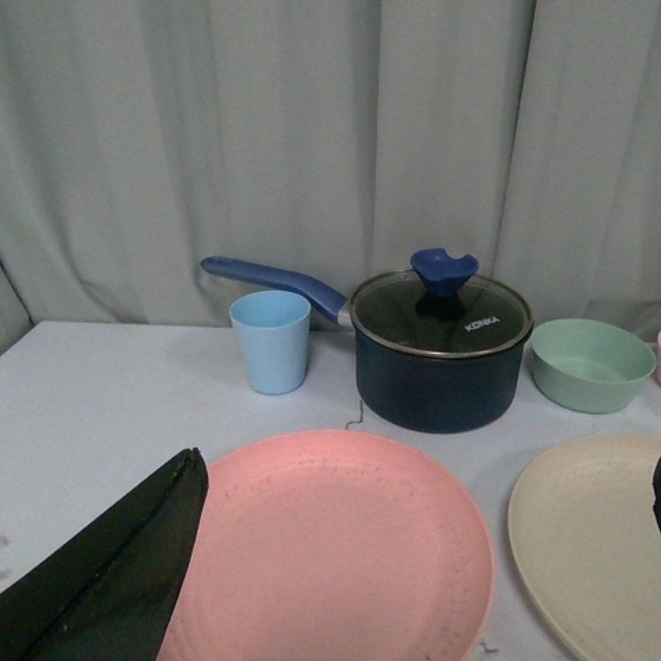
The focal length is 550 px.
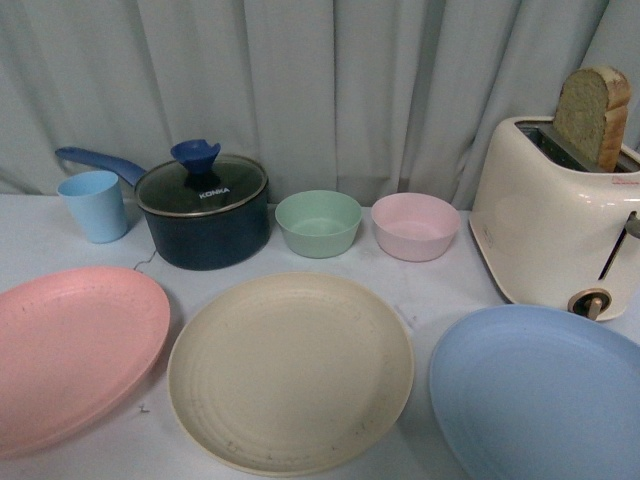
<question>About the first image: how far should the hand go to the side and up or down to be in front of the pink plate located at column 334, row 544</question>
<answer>1.3 inches left and 10.1 inches down</answer>
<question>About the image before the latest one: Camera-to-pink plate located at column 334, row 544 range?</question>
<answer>15.6 inches</answer>
